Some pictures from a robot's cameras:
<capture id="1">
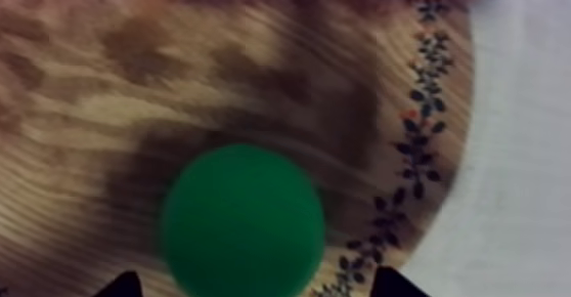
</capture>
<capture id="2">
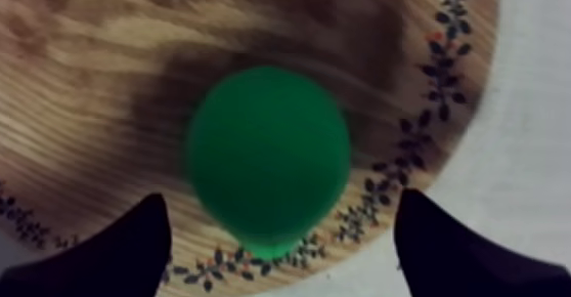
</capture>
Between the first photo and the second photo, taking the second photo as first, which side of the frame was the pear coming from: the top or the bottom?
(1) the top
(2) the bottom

1

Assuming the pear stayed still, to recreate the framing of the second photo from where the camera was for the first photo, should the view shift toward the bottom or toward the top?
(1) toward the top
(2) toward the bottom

2

